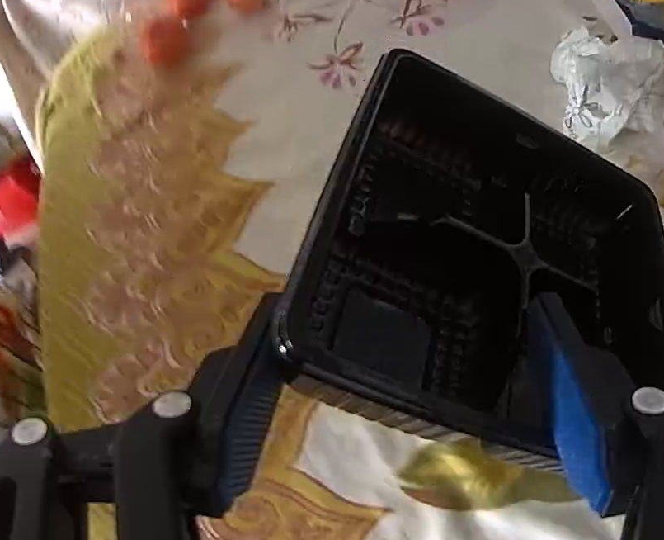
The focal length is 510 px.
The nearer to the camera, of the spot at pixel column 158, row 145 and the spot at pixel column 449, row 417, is the spot at pixel column 449, row 417.
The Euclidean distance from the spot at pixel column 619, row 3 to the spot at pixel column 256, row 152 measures 24cm.
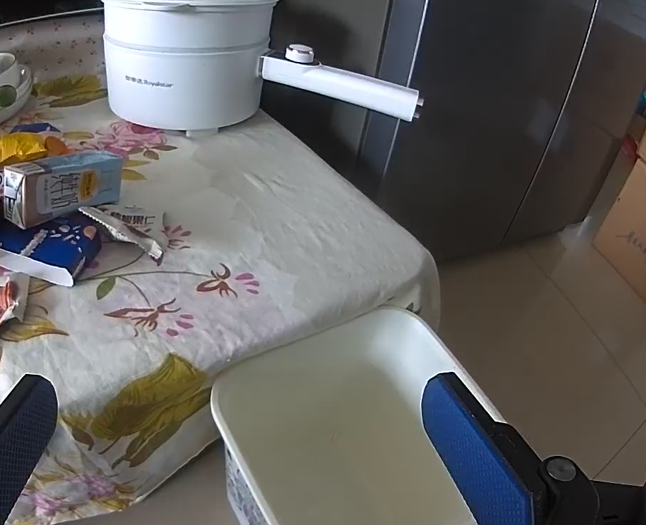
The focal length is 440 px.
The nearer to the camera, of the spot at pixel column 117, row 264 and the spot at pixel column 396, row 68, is the spot at pixel column 117, row 264.
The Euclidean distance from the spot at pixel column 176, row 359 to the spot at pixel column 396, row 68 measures 45cm.
